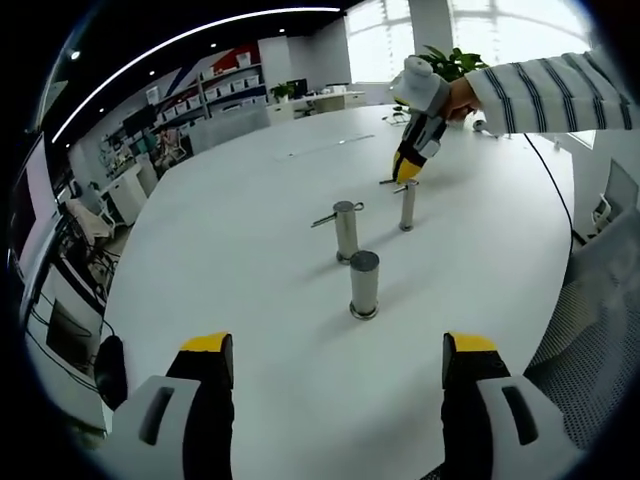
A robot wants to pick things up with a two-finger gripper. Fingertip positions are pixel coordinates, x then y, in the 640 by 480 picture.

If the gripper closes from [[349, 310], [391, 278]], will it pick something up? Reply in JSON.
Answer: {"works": true}

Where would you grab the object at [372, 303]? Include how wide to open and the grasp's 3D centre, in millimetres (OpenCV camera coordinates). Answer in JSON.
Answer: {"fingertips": [[337, 287], [392, 287]], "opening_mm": 42, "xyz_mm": [24, 33, 156]}

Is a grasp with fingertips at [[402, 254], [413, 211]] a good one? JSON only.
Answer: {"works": false, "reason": "finger_hits_object"}

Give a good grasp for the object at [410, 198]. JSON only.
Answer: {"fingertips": [[390, 200], [421, 213]]}

